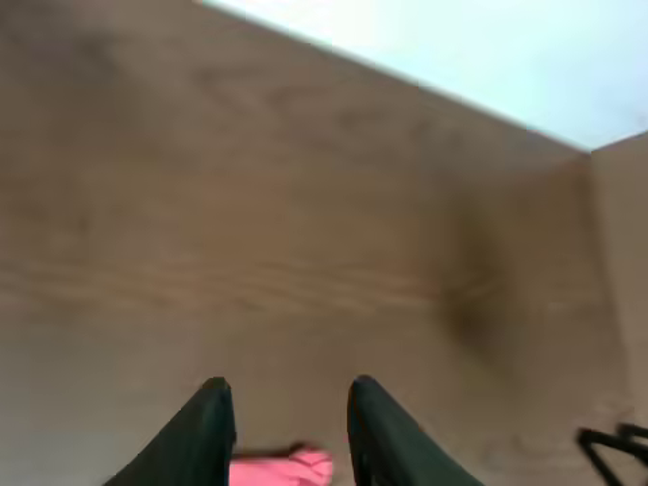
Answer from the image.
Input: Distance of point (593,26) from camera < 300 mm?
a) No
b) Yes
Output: a)
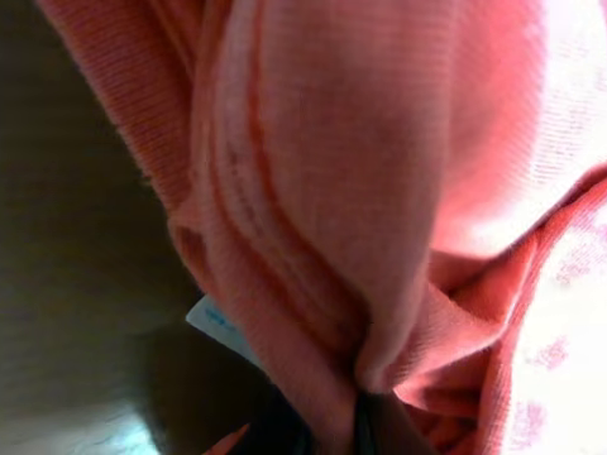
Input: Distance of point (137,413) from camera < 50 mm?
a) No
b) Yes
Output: a)
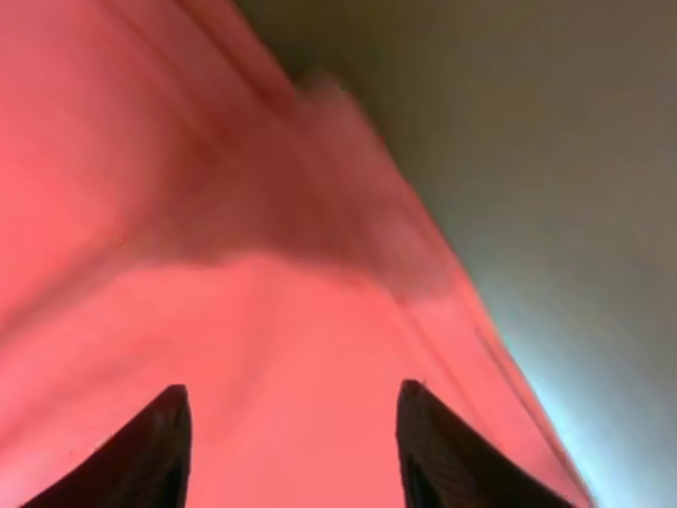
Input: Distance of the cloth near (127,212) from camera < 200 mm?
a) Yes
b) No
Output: a)
